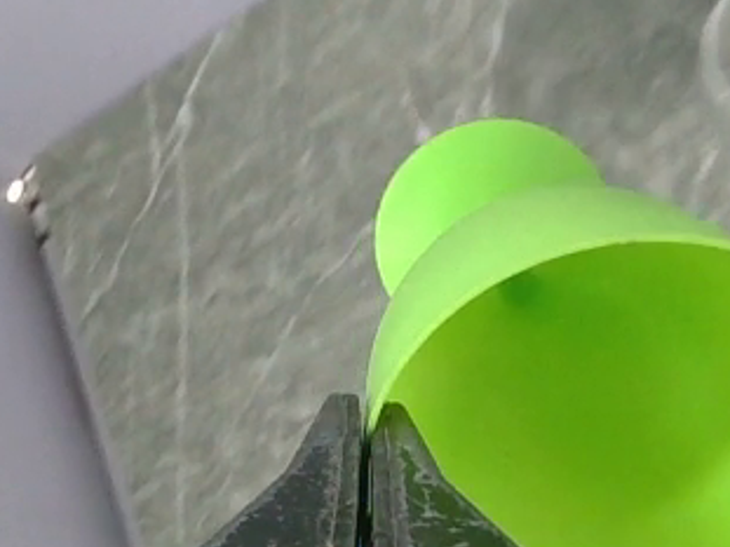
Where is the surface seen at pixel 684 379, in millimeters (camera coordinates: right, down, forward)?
(64, 21, 183)

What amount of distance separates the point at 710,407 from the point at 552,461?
3.5 centimetres

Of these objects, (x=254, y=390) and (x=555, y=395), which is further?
(x=254, y=390)

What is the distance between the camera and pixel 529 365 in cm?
20.7

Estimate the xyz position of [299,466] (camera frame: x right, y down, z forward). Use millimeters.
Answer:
(-8, 23, 110)

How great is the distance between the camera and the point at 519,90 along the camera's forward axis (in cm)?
53.6

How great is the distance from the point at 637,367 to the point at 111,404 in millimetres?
493

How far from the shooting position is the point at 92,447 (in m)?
0.654

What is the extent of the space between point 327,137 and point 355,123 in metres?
0.021

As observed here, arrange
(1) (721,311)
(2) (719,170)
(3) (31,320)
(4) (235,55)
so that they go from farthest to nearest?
(3) (31,320) → (4) (235,55) → (2) (719,170) → (1) (721,311)

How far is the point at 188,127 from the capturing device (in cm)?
63.3

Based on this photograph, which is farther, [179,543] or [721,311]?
[179,543]

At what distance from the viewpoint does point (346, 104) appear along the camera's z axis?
0.584 metres

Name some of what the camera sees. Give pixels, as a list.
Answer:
- lime-green plastic wine glass (639, 414)

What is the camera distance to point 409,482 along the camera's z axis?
0.339 ft

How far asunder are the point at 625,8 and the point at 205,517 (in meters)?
0.396

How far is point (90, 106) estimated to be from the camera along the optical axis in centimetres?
66.6

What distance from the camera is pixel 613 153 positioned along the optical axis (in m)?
0.507
